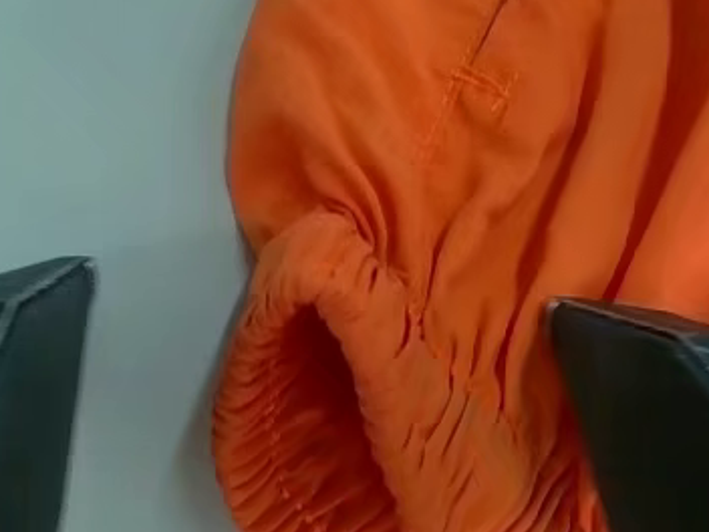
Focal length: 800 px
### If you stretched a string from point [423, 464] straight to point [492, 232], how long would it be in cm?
3.3cm

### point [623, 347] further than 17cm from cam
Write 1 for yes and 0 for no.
0

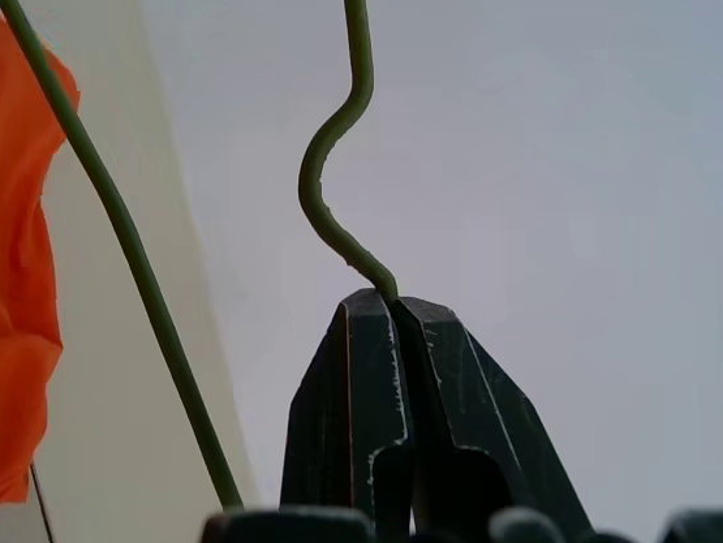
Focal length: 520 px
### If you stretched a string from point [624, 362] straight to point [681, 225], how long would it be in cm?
15.3cm

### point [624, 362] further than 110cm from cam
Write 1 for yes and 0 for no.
0

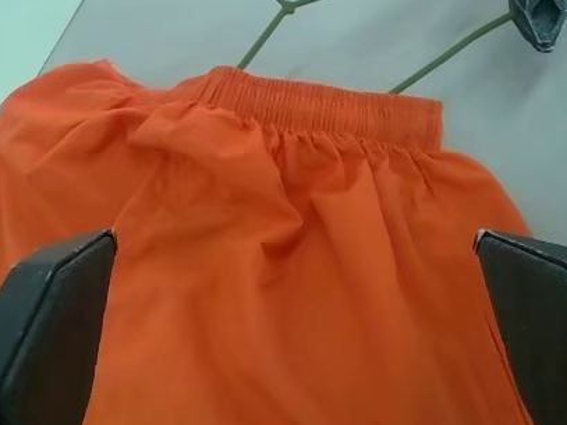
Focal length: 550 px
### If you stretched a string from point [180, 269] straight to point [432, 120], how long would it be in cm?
15.7cm

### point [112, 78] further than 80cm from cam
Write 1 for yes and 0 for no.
0

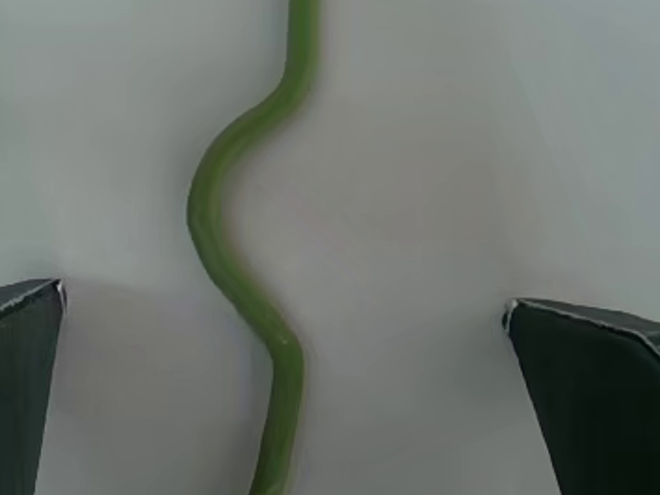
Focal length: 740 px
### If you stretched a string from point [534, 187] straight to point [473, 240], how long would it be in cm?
1.2cm

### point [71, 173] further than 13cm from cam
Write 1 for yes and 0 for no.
0

